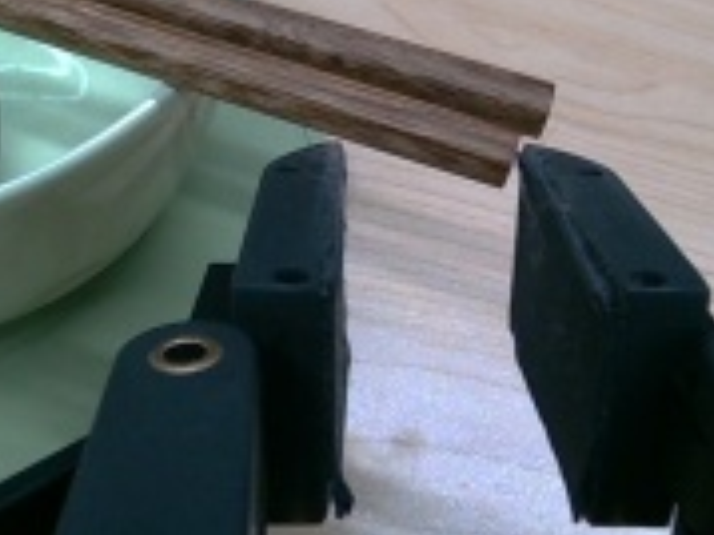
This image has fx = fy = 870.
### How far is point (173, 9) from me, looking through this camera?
Roughly 0.093 m.

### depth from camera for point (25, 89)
Roughly 0.192 m.

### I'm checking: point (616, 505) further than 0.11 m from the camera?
No.

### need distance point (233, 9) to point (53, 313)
Roughly 0.095 m.

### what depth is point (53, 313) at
Roughly 0.169 m.

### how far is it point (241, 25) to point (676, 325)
Roughly 0.054 m.

